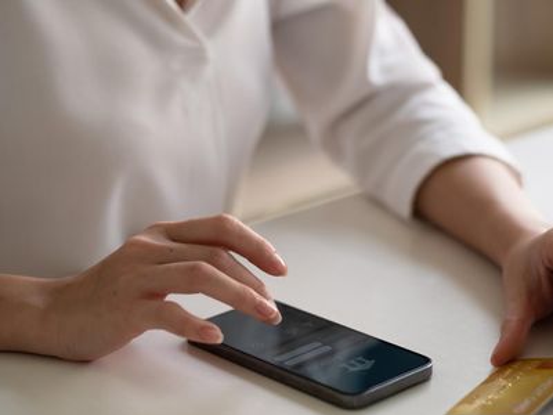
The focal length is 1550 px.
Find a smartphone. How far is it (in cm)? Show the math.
Pixel: (320, 357)
Endpoints: (192, 343), (425, 379)
Span in the image = sqrt((425 - 192)**2 + (379 - 343)**2) = 236 px
True span ~ 12.6 cm
Distance from the camera = focal length * true span / span in the image = 1550 * 12.6 / 236 = 82.8 cm
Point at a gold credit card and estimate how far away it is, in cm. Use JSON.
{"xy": [517, 389], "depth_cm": 80.2}
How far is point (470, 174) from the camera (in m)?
1.086
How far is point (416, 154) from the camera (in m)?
1.124
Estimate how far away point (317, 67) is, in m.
1.212
